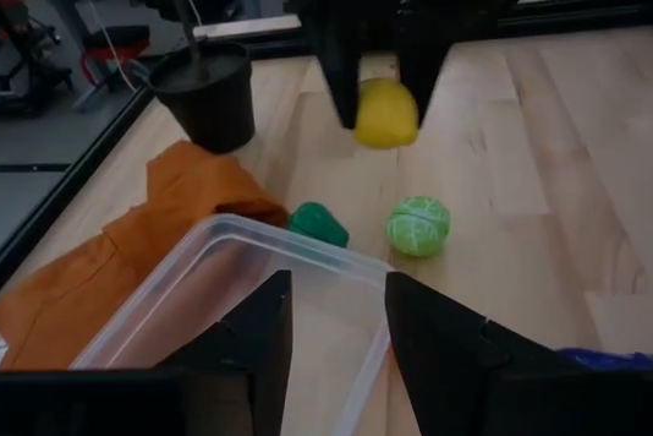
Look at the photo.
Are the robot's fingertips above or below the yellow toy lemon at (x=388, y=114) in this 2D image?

Below.

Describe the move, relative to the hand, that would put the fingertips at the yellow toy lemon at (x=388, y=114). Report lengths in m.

Right: 0.037 meters, up: 0.037 meters and forward: 0.139 meters.

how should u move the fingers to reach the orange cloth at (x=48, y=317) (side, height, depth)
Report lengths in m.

Left: 0.223 meters, down: 0.128 meters and forward: 0.181 meters.

